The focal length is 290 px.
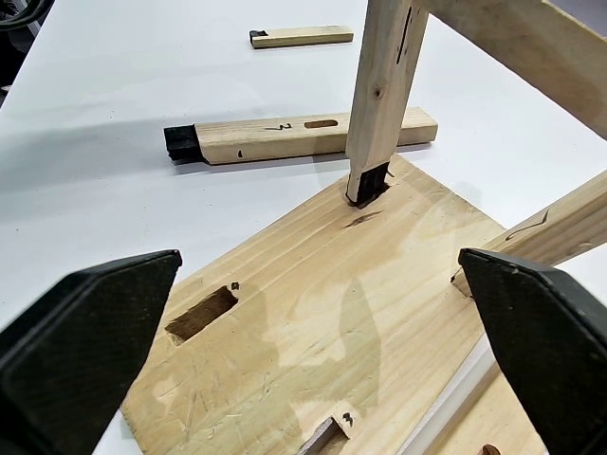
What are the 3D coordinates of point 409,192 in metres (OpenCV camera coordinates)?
(0.075, -0.038, 0.223)

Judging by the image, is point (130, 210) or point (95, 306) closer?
point (95, 306)

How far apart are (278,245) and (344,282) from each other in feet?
0.17

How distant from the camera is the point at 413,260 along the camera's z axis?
7.45 inches

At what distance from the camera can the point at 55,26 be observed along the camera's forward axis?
0.41m

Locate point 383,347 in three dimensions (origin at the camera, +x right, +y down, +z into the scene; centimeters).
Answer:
(3.8, 5.7, 15.6)

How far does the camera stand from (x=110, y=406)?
0.220 feet

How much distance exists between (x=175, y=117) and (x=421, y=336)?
1.002 ft

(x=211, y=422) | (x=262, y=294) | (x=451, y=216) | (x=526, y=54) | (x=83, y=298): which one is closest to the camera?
(x=83, y=298)

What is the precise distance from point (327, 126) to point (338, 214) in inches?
4.67

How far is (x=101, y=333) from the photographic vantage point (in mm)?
64

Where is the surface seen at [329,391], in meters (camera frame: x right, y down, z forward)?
(0.008, 0.073, 0.142)

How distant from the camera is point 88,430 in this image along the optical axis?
62mm

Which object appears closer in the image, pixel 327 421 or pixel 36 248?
pixel 327 421

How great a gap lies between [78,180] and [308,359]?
0.25 metres

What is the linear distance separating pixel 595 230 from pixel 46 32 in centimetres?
63.9

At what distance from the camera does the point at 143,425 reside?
0.425 ft

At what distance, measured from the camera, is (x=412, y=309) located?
0.17 meters

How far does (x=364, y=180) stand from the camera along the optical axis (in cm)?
20.3

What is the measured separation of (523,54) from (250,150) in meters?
0.20

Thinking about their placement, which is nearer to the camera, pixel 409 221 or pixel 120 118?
pixel 409 221

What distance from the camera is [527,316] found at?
6.7 cm

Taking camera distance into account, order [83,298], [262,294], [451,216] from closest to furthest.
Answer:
[83,298], [262,294], [451,216]
